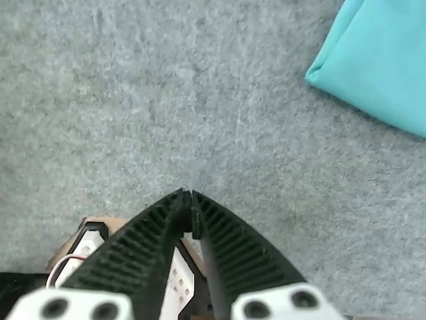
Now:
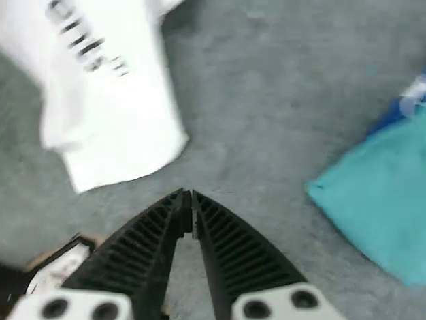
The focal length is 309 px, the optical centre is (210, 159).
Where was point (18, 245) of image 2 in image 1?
[36, 253]
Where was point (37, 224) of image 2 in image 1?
[43, 225]
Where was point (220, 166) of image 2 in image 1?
[196, 91]
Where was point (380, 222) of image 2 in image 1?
[408, 79]
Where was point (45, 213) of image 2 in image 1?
[45, 211]
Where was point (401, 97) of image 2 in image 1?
out of view
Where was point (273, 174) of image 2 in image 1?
[259, 77]
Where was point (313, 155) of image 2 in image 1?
[297, 35]
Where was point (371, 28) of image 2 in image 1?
out of view
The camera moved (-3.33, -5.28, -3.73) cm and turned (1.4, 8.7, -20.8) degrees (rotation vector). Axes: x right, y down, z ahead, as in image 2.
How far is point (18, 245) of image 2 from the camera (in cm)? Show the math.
In image 1: (36, 253)
Lens distortion: small
With the camera's turn undone = (36, 253) rotated by (-1.4, -8.7, 20.8) degrees = (-60, 187)
Parallax in x = -60 − 18 = -78 px
Pixels from centre = -60 − 210 = -270 px
Depth = (focal length × move right − pixels from centre × move ahead) / parallax = (309 × (-3.33) − (-270) × (-3.73)) / (-78) = (-1028.97 − 1007.1) / (-78) = -2036.07 / (-78) = 26.1 cm
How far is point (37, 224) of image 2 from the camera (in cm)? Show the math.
In image 1: (43, 225)
Lens distortion: small
With the camera's turn undone = (43, 225) rotated by (-1.4, -8.7, 20.8) degrees = (-40, 160)
Parallax in x = -40 − 37 = -77 px
Pixels from centre = -40 − 210 = -250 px
Depth = (focal length × move right − pixels from centre × move ahead) / parallax = (309 × (-3.33) − (-250) × (-3.73)) / (-77) = (-1028.97 − 932.5) / (-77) = -1961.47 / (-77) = 25.5 cm
